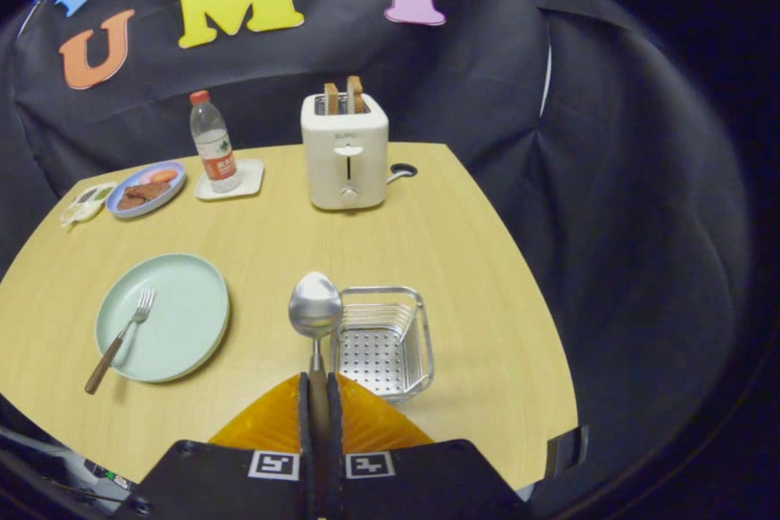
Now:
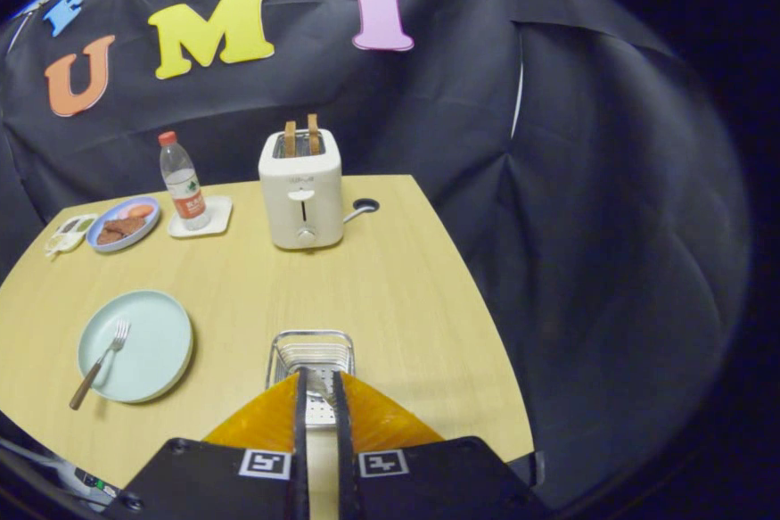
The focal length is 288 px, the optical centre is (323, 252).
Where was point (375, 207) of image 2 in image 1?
[413, 172]
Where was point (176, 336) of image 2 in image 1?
[209, 303]
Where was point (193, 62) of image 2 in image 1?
[219, 31]
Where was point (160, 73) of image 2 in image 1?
[183, 42]
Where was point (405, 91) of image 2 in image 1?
[437, 64]
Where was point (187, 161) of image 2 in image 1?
[219, 121]
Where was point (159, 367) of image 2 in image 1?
[189, 340]
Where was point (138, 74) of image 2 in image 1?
[160, 44]
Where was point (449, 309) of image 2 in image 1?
[497, 276]
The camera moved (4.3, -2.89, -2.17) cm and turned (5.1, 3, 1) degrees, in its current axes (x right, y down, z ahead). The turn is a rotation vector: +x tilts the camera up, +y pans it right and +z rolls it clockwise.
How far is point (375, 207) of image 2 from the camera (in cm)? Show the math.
Match in image 1: (413, 172)
Lens distortion: too large to triangulate
Depth by eye ≈ 58.1 cm
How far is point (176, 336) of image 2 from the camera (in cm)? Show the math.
Match in image 1: (209, 303)
Lens distortion: too large to triangulate
Depth by eye ≈ 34.3 cm
